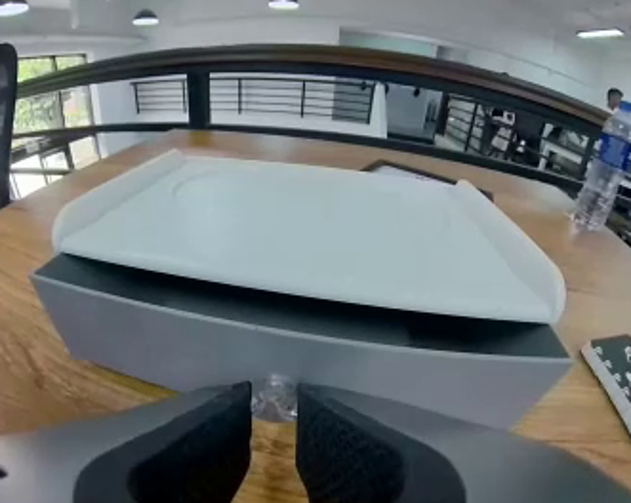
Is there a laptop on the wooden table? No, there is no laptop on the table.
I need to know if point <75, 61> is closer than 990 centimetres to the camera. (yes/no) yes
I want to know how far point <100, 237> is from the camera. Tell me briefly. Roughly 12.3 centimetres from the viewpoint.
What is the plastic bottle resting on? The plastic bottle is on the wooden table.
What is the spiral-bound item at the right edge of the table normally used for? Writing notes
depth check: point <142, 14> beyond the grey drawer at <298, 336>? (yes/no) yes
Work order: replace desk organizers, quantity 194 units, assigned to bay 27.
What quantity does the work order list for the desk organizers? 194 units
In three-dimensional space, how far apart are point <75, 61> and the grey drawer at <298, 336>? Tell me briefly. About 774.6 centimetres, straight-line.
